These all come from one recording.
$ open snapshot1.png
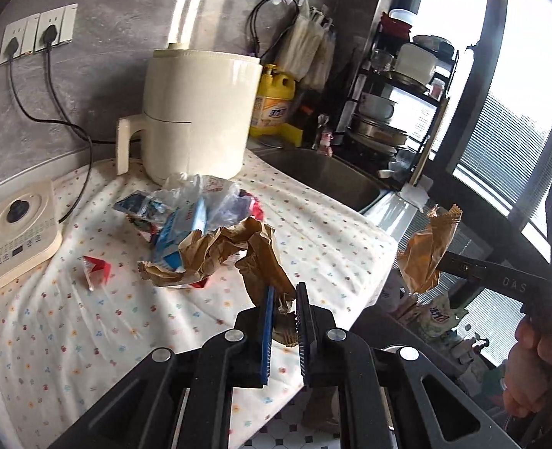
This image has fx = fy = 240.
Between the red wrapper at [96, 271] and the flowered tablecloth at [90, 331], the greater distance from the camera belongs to the red wrapper.
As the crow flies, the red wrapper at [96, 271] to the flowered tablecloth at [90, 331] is 8.0 centimeters.
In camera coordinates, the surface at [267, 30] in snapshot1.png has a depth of 53.5 centimeters.
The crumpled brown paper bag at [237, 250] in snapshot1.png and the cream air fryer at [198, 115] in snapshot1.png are 30.0 centimeters apart.
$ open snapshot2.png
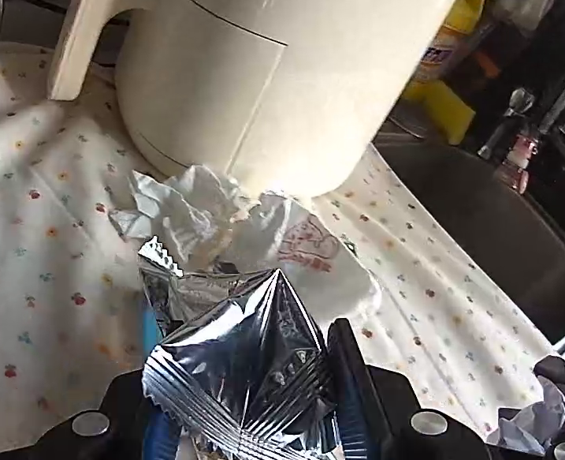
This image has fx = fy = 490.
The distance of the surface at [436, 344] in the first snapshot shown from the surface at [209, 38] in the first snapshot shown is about 148.6 centimeters.
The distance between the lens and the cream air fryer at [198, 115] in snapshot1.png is 34.0 centimeters.
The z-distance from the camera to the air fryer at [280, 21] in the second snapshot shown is 26.8 centimeters.
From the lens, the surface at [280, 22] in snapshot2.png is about 26.9 centimeters away.
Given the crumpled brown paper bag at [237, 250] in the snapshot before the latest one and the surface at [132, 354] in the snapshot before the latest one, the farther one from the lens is the surface at [132, 354] in the snapshot before the latest one.
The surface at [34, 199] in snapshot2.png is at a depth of 28.3 centimeters.
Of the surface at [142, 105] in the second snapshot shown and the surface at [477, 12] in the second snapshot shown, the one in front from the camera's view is the surface at [142, 105] in the second snapshot shown.
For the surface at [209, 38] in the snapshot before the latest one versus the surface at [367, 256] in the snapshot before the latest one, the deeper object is the surface at [209, 38] in the snapshot before the latest one.
